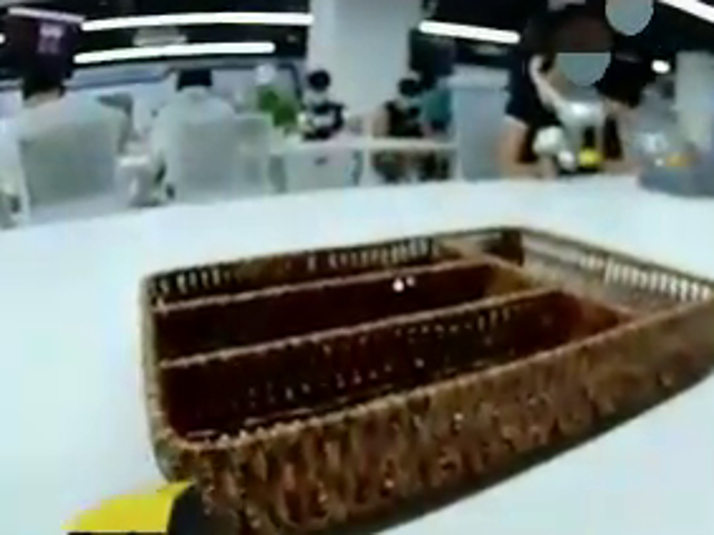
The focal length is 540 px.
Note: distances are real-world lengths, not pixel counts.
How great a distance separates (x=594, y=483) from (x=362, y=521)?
10.1 cm

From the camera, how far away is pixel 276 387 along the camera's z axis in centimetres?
26.6

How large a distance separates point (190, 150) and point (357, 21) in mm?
2656

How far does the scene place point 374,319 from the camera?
374 mm

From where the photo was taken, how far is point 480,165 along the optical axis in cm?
167.7

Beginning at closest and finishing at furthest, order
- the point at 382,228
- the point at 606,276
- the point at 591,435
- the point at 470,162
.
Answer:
the point at 591,435 → the point at 606,276 → the point at 382,228 → the point at 470,162

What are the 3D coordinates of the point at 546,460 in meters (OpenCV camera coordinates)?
(0.084, 0.090, 0.225)

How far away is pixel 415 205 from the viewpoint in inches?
36.58

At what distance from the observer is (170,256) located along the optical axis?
646 mm

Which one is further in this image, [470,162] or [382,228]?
[470,162]

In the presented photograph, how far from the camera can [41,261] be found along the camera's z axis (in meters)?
0.66

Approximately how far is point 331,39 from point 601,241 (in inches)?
159.24

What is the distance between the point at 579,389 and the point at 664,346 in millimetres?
71

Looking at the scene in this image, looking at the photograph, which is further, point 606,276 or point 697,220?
point 697,220

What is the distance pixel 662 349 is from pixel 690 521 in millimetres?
115

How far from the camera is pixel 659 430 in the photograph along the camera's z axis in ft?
0.77

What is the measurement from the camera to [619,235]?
66.4cm

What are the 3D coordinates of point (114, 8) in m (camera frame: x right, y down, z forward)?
(-2.380, -2.307, 4.189)

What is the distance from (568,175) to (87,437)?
1.34m

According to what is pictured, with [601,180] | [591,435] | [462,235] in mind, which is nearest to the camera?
[591,435]

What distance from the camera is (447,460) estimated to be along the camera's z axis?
0.21m

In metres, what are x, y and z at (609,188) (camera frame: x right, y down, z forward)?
(0.577, -0.187, 1.128)

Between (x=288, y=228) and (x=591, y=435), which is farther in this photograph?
(x=288, y=228)
